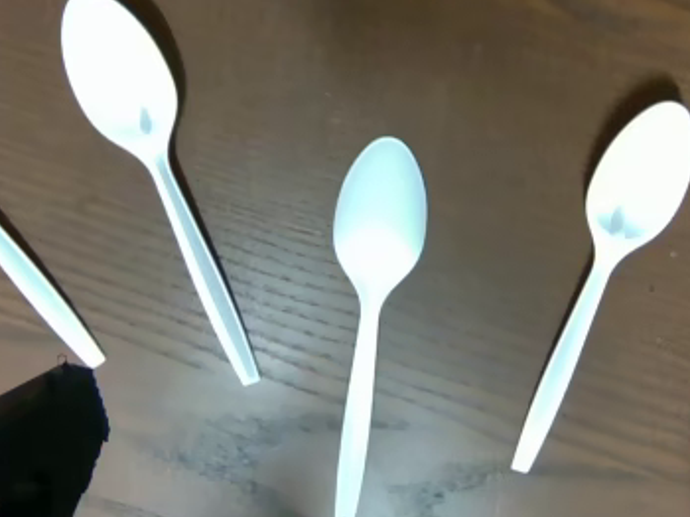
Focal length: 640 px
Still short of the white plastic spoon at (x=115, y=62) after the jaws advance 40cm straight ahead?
Nope.
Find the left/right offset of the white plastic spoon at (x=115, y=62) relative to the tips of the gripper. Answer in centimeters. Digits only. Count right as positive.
-10.5
